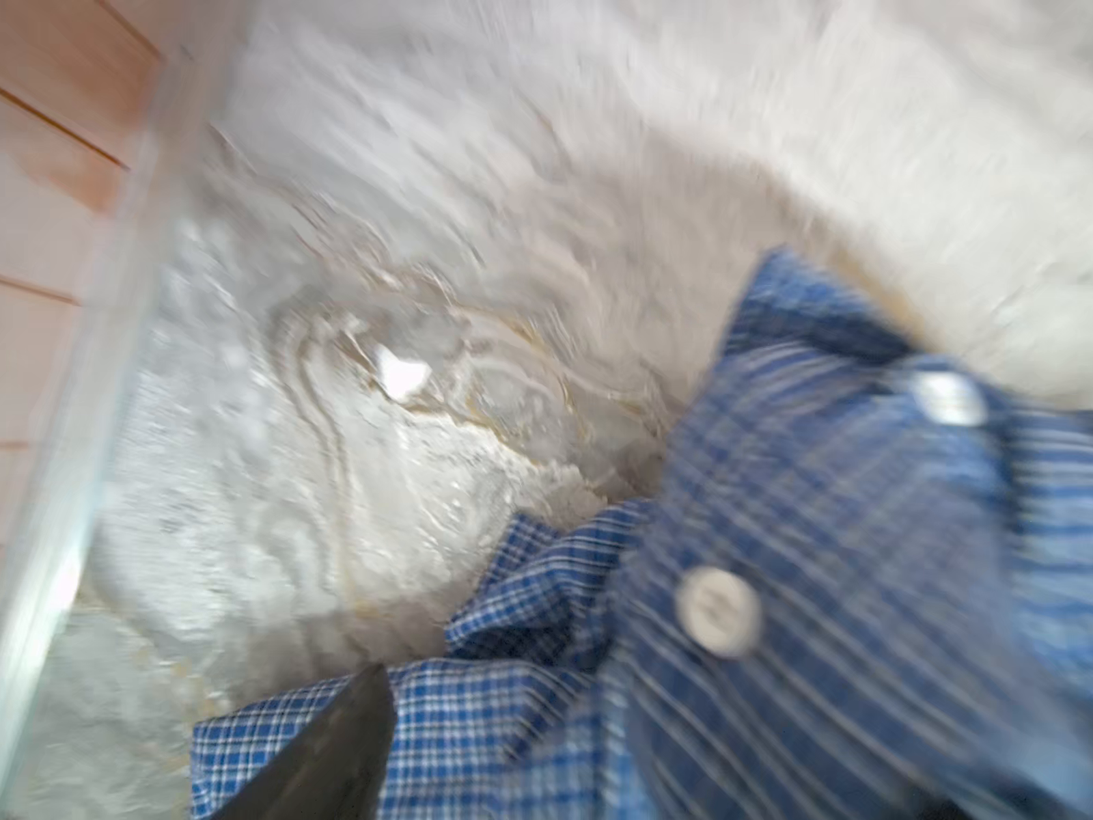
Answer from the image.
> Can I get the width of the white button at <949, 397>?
1.4 centimeters
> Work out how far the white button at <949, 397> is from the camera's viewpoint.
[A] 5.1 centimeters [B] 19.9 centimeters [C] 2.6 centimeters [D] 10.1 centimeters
[D] 10.1 centimeters
